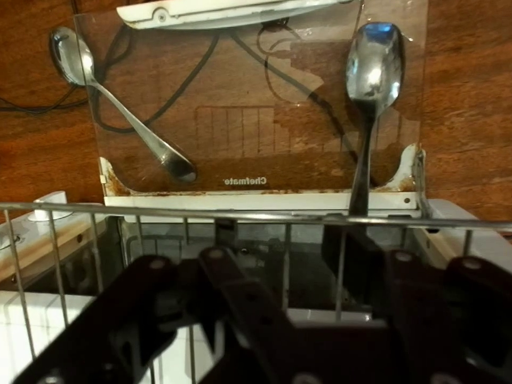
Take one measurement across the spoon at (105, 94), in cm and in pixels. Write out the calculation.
Actual size ~ 19.1 cm
Edges: (51, 33), (181, 181)
Size in pixels = sqrt((181 - 51)**2 + (181 - 33)**2) = 197 px
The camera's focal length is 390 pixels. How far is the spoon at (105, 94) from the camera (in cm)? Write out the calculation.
Depth = focal length * actual size / size in pixels = 390 * 19.1 / 197 = 37.8 cm
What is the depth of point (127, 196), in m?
0.376
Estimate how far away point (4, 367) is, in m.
0.225
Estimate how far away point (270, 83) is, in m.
0.342
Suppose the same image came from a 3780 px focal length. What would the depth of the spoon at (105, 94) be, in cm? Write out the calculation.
Depth = focal length * actual size / size in pixels = 3780 * 19.1 / 197 = 366.5 cm
